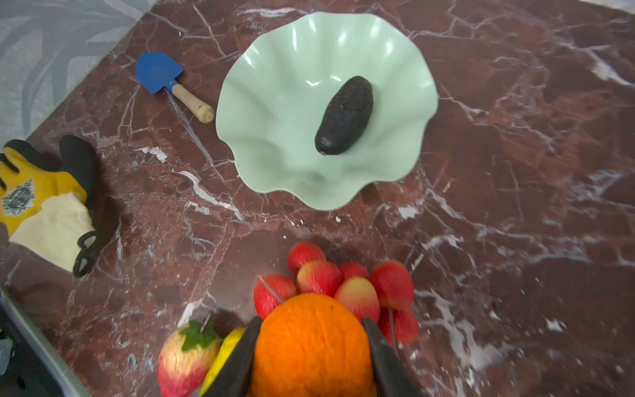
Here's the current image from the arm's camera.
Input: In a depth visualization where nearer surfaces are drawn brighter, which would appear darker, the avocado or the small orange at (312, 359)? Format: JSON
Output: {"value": "the avocado"}
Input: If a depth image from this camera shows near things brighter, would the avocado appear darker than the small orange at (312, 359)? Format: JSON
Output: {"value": "yes"}
